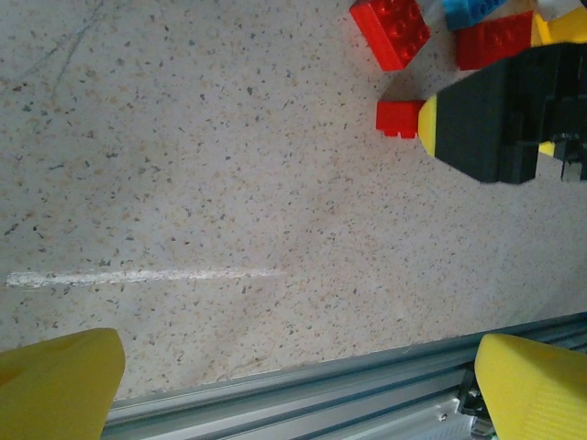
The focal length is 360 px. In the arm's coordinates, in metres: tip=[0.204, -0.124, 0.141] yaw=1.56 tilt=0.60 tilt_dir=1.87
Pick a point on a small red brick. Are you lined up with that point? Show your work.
Small red brick: at (399, 118)
Where the gripper would land, going straight down: (171, 223)
Gap right in the image ≈ 0.151 m
Gap up in the image ≈ 0.055 m
Image right, in the arm's axes = (cos(yaw), sin(yaw)) = (cos(1.56), sin(1.56)) = (0.011, 1.000)
Image up, in the arm's axes = (-sin(yaw), cos(yaw)) = (-1.000, 0.011)
Move = gap right × image right + gap up × image up = 0.151 × (0.011, 1.000) + 0.055 × (-1.000, 0.011) = (-0.053, 0.152) m
New position = tip + move = (0.204, -0.124) + (-0.053, 0.152) = (0.151, 0.028) m
Distance to move = √((-0.053)² + 0.152²) = 0.161 m
Lined up (within 0.02 m)? 0.161 ≥ 0.02, so no
